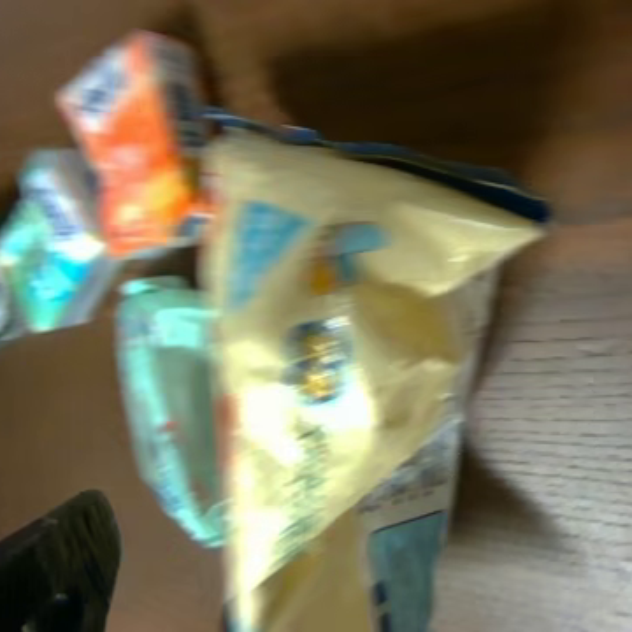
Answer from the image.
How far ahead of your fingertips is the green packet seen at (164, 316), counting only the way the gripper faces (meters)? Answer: 0.115 meters from the fingertips.
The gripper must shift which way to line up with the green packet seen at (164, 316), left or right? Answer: Left, as far as I can tell.
